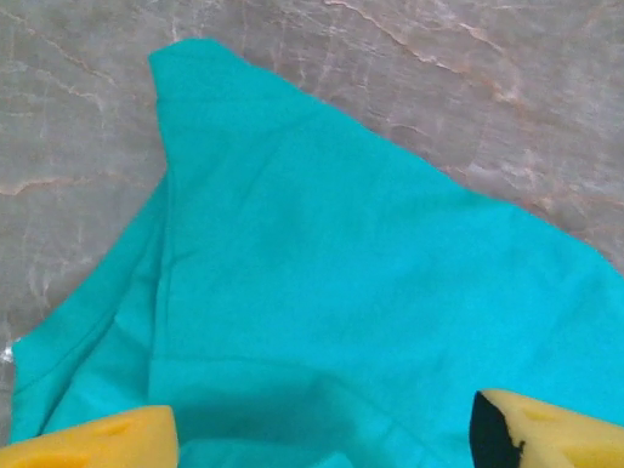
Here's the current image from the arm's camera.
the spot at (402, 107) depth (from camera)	21.5 centimeters
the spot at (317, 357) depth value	20.4 centimeters
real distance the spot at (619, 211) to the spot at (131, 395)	24.2 centimeters
